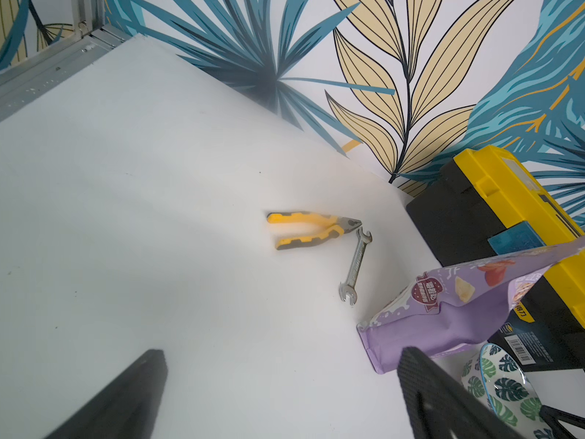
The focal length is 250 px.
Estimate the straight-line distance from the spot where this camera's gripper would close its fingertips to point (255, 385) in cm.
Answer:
16.8

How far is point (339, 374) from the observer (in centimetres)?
28.0

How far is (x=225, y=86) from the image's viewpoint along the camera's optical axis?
0.46 m

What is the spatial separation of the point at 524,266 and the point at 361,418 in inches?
8.20

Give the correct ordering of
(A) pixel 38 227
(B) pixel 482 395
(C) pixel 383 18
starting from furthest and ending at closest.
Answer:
(C) pixel 383 18, (B) pixel 482 395, (A) pixel 38 227

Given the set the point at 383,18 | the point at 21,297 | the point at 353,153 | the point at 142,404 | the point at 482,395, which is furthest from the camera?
the point at 353,153

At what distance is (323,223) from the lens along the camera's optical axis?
1.239ft

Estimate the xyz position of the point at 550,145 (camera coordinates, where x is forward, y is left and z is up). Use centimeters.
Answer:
(53.9, -54.1, 14.6)

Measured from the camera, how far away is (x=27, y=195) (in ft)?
0.69

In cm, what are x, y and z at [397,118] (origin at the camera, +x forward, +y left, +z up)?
(50.9, -21.3, 19.2)

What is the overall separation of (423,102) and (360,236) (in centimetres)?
28.2

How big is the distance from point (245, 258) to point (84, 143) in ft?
0.71

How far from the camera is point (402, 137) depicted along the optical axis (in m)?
0.54

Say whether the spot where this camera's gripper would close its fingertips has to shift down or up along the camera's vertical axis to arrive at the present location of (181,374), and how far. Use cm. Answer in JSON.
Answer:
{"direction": "down", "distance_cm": 7.3}

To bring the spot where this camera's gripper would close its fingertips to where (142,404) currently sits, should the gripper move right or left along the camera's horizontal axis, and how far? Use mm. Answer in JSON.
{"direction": "left", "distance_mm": 45}

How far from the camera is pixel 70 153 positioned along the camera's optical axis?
0.25m

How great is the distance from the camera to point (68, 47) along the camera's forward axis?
34.8 cm

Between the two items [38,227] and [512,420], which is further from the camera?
[512,420]

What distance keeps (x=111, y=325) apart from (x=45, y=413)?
0.06 m

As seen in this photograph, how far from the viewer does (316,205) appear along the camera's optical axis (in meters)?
0.41

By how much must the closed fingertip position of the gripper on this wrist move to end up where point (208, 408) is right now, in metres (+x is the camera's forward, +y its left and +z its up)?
(0.108, 0.066, -0.098)

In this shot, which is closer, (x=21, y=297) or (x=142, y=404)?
(x=142, y=404)

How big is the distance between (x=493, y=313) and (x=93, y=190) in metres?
0.39

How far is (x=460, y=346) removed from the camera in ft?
0.79

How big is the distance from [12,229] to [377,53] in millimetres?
524

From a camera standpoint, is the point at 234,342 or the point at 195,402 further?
the point at 234,342

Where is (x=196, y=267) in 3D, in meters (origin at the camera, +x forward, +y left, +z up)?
(0.256, 0.102, -0.048)
